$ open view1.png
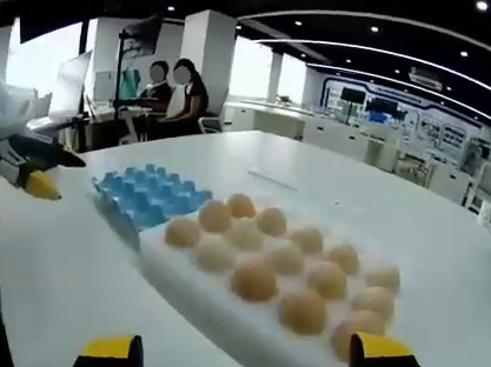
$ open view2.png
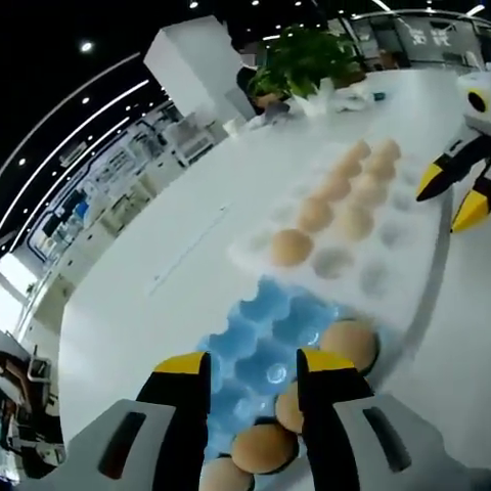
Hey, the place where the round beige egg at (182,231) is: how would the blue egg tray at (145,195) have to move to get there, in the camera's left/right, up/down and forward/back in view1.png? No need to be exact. Right: 0.08 m / down: 0.05 m / back: 0.09 m
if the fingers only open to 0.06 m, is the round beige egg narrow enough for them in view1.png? Yes
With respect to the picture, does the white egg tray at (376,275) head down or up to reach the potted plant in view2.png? Up
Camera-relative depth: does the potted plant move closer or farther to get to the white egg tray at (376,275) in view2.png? Closer
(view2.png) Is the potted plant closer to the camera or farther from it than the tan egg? Farther
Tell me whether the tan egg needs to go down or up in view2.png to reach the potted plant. Up
